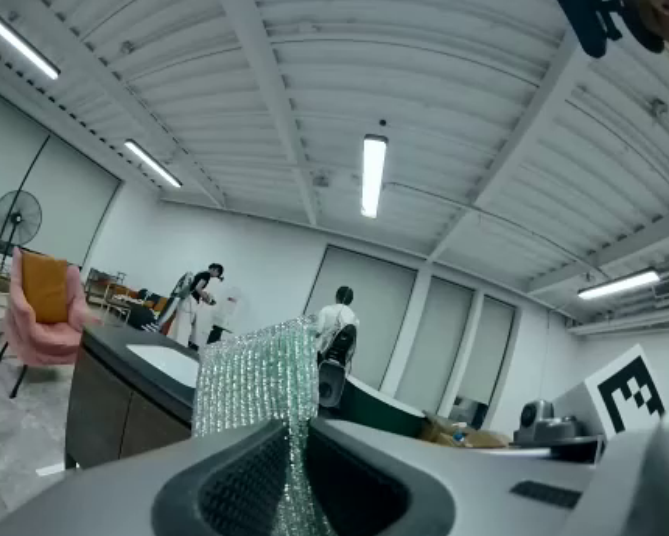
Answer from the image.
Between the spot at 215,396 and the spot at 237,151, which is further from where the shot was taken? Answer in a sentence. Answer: The spot at 237,151 is further away.
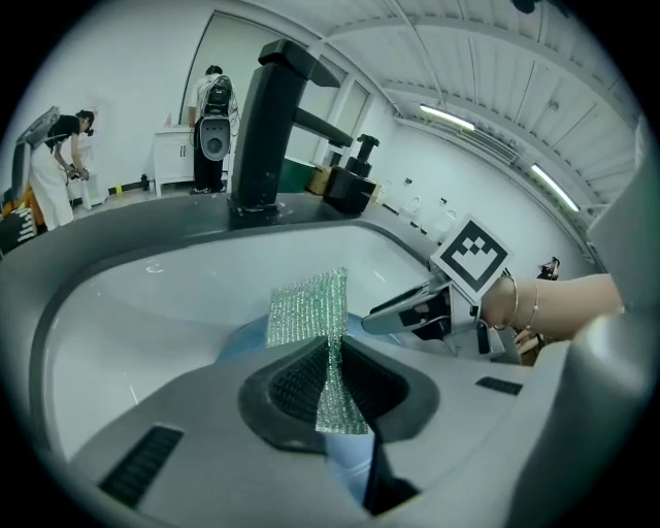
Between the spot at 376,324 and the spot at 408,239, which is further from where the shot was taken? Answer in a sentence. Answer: The spot at 408,239 is further away.
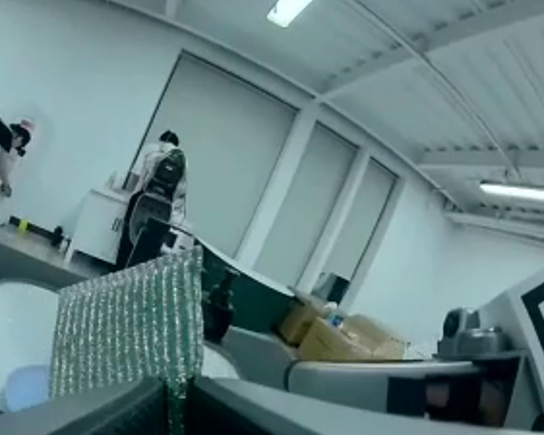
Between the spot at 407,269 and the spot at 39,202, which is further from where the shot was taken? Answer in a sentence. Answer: The spot at 407,269 is further away.
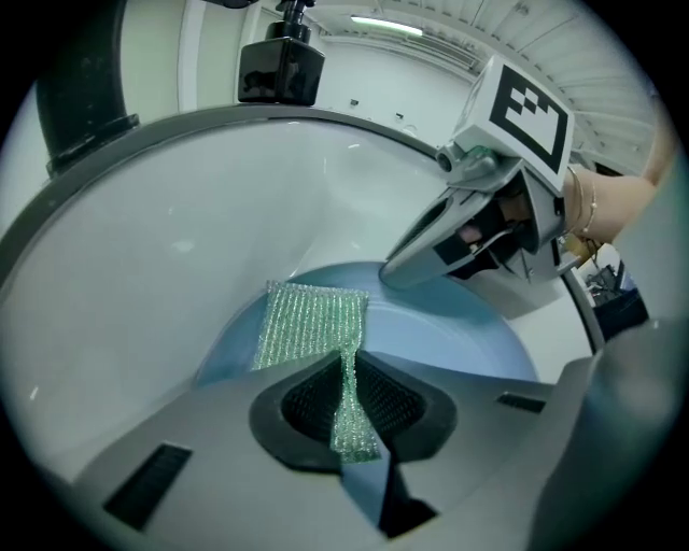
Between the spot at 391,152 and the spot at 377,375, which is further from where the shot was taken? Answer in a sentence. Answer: The spot at 391,152 is further away.
